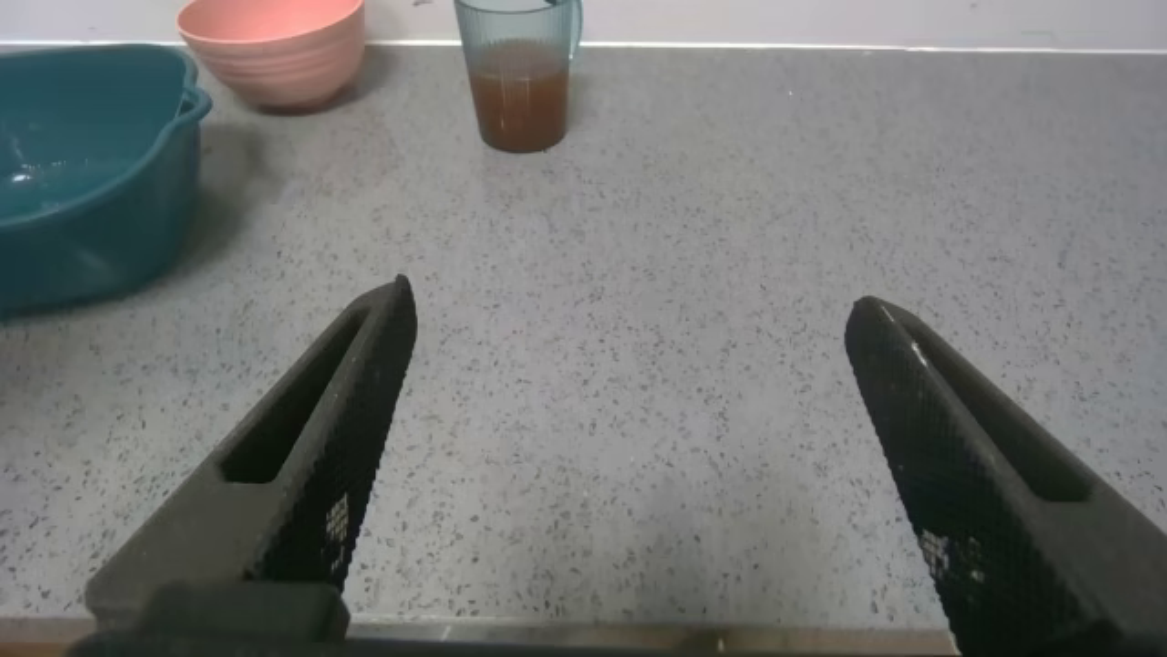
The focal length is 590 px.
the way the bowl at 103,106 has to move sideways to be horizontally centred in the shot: right.
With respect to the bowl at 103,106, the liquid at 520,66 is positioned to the right in the frame.
